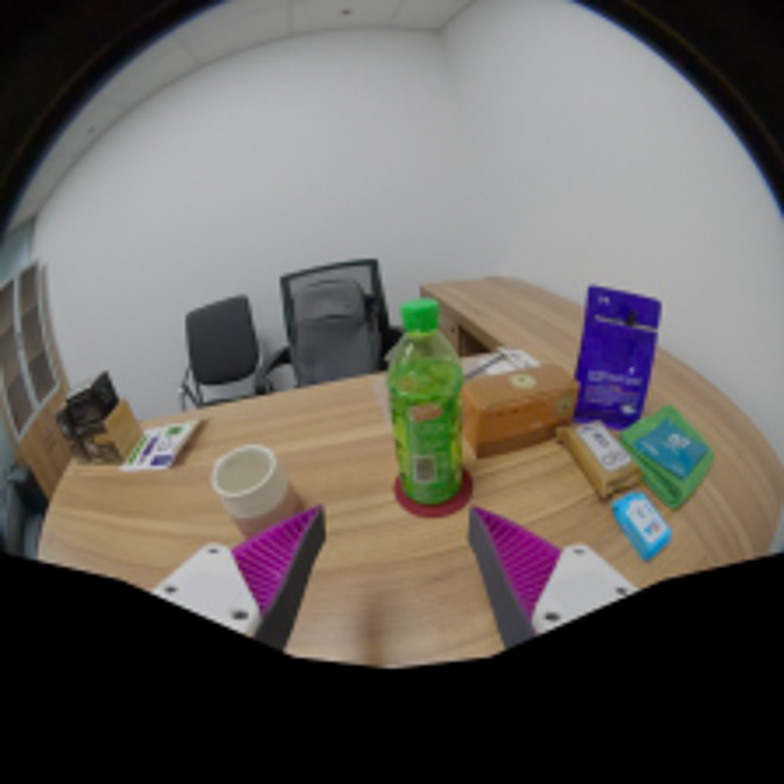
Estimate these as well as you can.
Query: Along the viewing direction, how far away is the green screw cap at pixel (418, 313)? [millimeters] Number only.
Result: 222
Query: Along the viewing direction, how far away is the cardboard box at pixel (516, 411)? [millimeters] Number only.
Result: 323
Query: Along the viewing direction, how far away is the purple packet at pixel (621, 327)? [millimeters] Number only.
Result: 310
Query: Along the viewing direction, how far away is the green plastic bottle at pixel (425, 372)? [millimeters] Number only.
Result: 230
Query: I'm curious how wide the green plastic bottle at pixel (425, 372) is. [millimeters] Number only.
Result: 57
